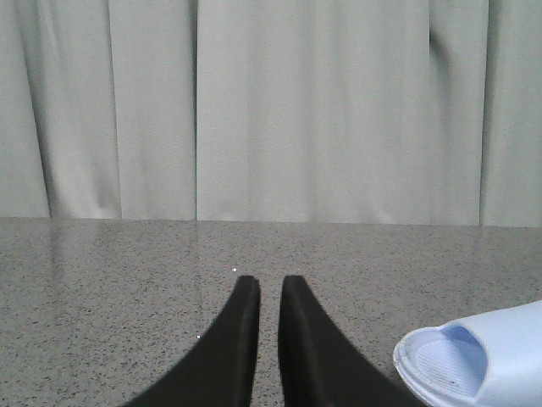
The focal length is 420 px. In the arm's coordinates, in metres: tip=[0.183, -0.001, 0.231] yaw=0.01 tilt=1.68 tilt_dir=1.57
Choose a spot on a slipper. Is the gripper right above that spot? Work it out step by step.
Slipper: pixel (477, 360)
Where the gripper would land: below the picture
Gap right in the picture ≈ 0.134 m
Gap up in the picture ≈ 0.125 m
Picture right, in the arm's axes = (cos(yaw), sin(yaw)) = (cos(0.01), sin(0.01)) = (1.000, 0.010)
Picture up, in the arm's axes = (-sin(yaw), cos(yaw)) = (-0.010, 1.000)
Move = gap right × picture right + gap up × picture up = 0.134 × (1.000, 0.010) + 0.125 × (-0.010, 1.000) = (0.133, 0.126) m
New position = tip + move = (0.183, -0.001) + (0.133, 0.126) = (0.316, 0.125) m
Length of the move = √(0.133² + 0.126²) = 0.183 m
Lined up (within 0.02 m)? 0.183 ≥ 0.02, so no
